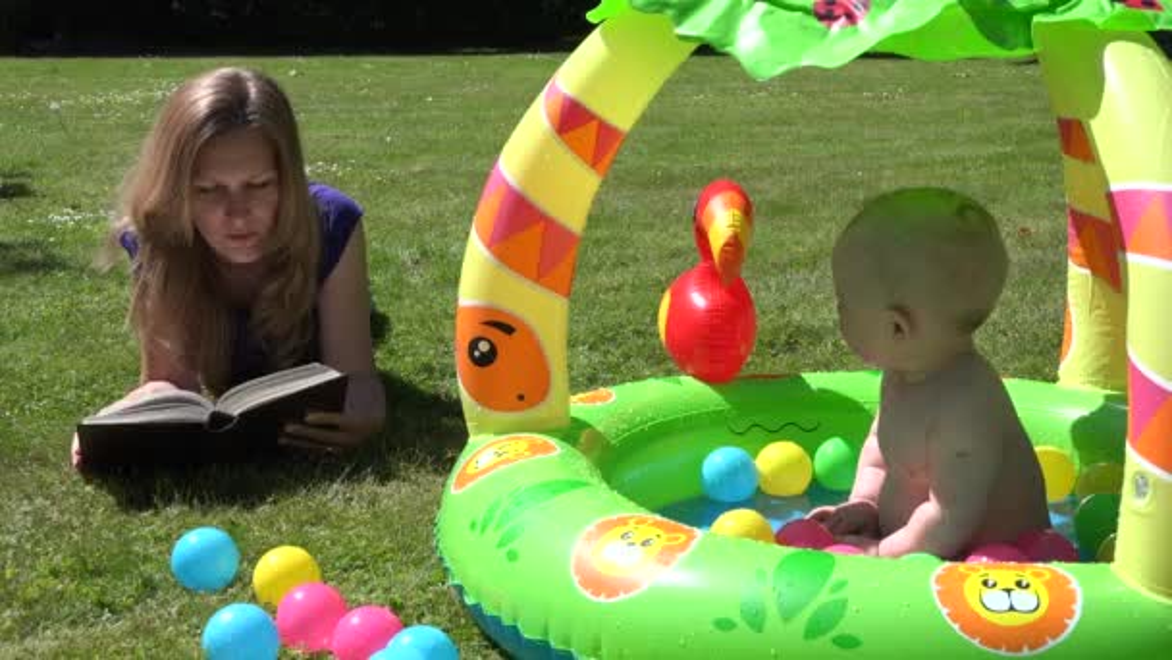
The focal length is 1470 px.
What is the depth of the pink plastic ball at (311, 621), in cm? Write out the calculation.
Edges: (276, 611), (346, 611)
Physical span ≈ 12.7 cm
Span in pixels = 346 − 276 = 70 px
Distance = focal length × physical span / span in pixels = 1470 × 12.7 / 70 = 266.7 cm
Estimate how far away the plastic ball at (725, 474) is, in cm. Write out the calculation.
Edges: (700, 474), (758, 474)
Physical span ≈ 13.7 cm
Span in pixels = 758 − 700 = 58 px
Distance = focal length × physical span / span in pixels = 1470 × 13.7 / 58 = 347.2 cm
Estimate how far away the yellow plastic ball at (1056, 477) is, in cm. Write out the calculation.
Edges: (1049, 445), (1063, 500)
Physical span ≈ 13.3 cm
Span in pixels = √((1063 − 1049)² + (500 − 445)²) = 57 px
Distance = focal length × physical span / span in pixels = 1470 × 13.3 / 57 = 343.0 cm
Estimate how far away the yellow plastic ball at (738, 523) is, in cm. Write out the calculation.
Edges: (712, 522), (774, 533)
Physical span ≈ 12.1 cm
Span in pixels = √((774 − 712)² + (533 − 522)²) = 63 px
Distance = focal length × physical span / span in pixels = 1470 × 12.1 / 63 = 282.3 cm
